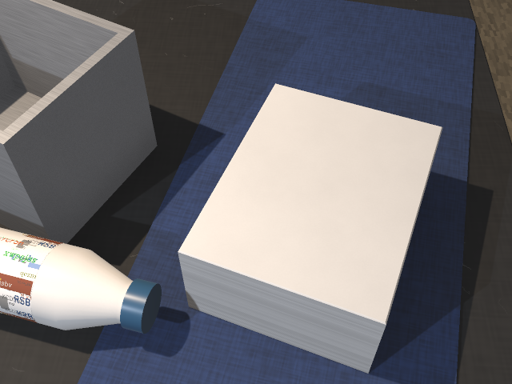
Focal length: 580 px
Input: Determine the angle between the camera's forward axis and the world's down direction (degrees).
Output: Approximately 39 deg
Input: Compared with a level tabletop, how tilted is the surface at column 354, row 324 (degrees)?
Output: Approximately 90 deg
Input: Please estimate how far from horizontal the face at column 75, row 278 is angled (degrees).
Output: Approximately 23 deg
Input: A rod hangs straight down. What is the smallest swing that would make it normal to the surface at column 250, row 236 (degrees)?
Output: Approximately 0 deg
